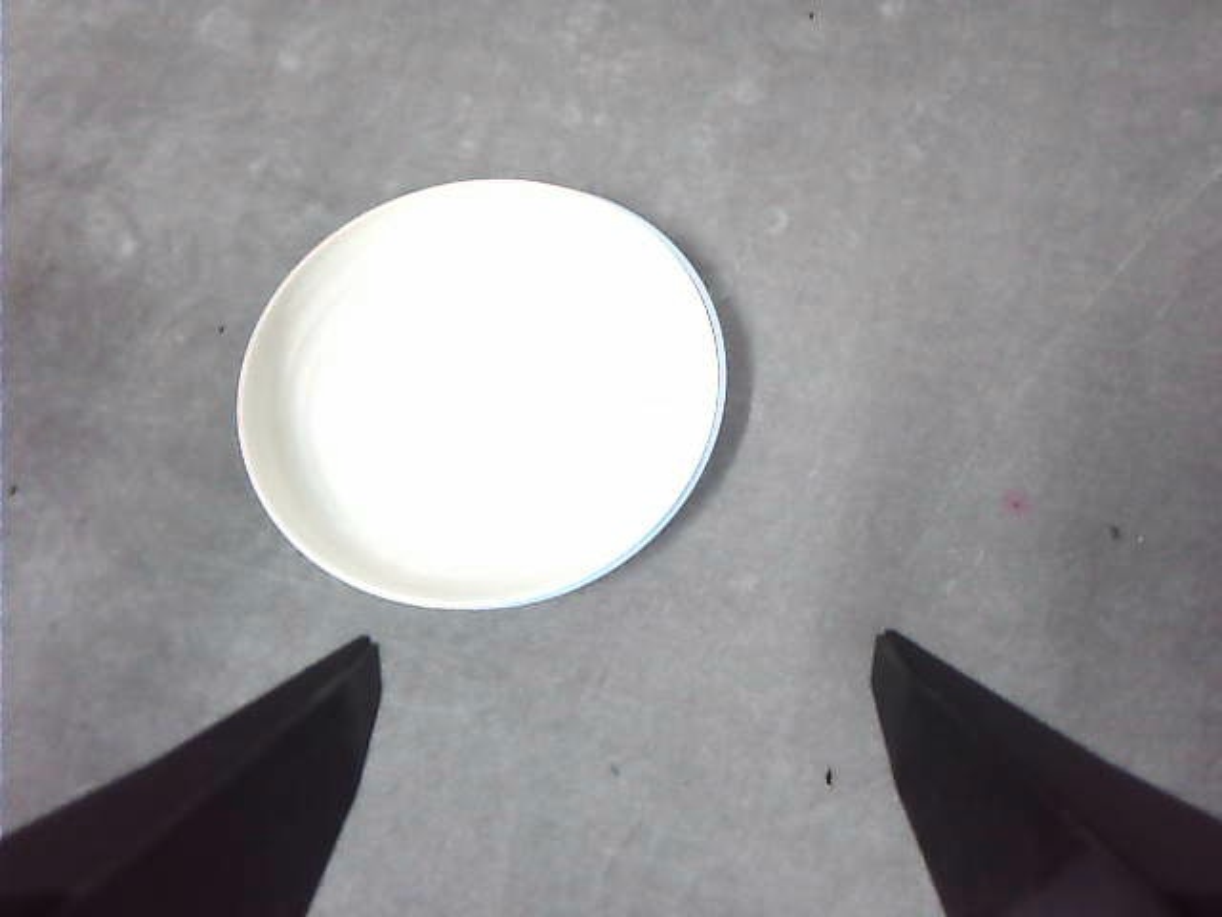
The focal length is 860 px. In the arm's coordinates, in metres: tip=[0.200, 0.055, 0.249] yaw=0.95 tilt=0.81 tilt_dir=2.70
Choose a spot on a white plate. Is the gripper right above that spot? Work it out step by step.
White plate: at (482, 386)
Spot straight below the gripper: (732, 778)
Error right in the image ≈ -0.106 m
Error up in the image ≈ 0.166 m
Image right, in the arm's axes = (cos(yaw), sin(yaw)) = (cos(0.95), sin(0.95)) = (0.582, 0.813)
Image up, in the arm's axes = (-sin(yaw), cos(yaw)) = (-0.813, 0.582)
Move = error right * image right + error up * image up = -0.106 * (0.582, 0.813) + 0.166 * (-0.813, 0.582) = (-0.197, 0.010) m
New position = tip + move = (0.200, 0.055) + (-0.197, 0.010) = (0.003, 0.065) m
Length of the move = sqrt((-0.197)^2 + 0.010^2) = 0.197 m
Lined up (within 0.02 m)? 0.197 >= 0.02, so no
